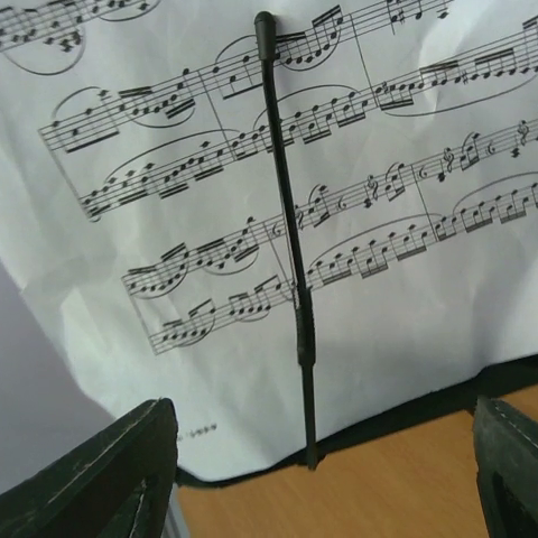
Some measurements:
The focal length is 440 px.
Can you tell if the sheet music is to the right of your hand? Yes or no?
Yes
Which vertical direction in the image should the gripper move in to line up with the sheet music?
Up
